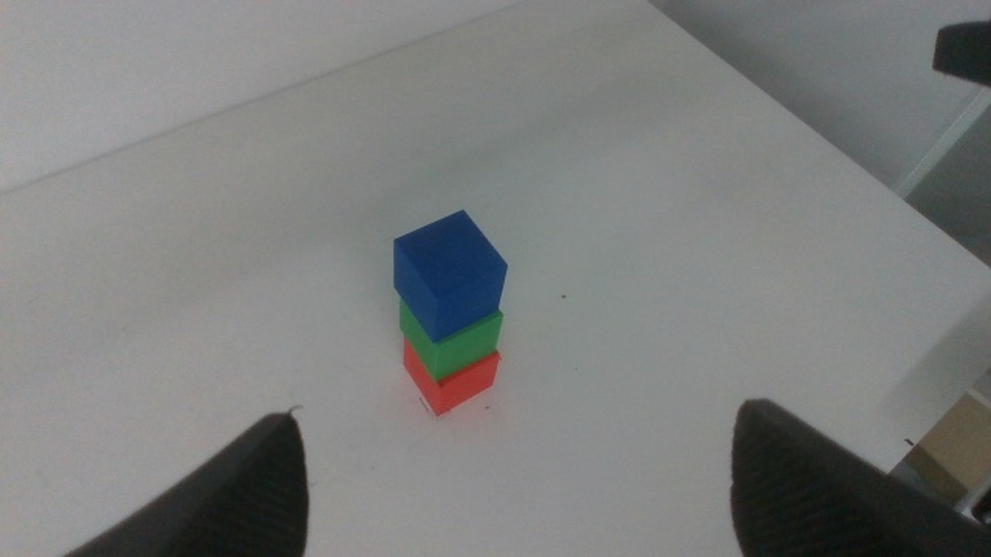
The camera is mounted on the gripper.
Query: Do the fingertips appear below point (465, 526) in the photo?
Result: No.
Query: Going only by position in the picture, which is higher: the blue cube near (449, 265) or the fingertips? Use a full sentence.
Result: The blue cube near (449, 265) is higher in the picture.
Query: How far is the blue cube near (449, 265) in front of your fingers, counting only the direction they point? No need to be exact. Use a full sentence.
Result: Projected onto the approach axis, the distance from the fingertips to the blue cube near (449, 265) comes to 29cm.
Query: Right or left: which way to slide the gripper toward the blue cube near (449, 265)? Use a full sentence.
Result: Aligning the TCP with the blue cube near (449, 265) requires a shift to the left.
